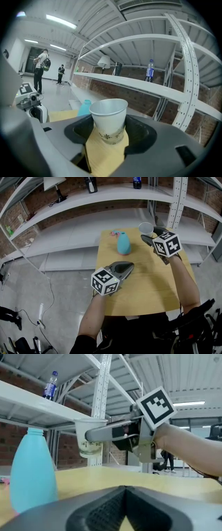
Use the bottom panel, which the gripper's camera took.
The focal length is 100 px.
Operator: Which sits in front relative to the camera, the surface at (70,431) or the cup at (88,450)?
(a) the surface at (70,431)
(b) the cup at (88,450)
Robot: b
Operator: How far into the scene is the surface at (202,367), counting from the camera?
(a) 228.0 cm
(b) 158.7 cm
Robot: b
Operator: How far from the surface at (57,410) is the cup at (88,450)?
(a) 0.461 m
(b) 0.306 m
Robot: b
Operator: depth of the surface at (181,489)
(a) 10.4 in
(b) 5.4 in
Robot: a
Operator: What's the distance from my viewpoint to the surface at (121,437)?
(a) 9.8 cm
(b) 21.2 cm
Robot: b
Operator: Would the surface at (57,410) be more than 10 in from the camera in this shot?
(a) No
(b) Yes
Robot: b
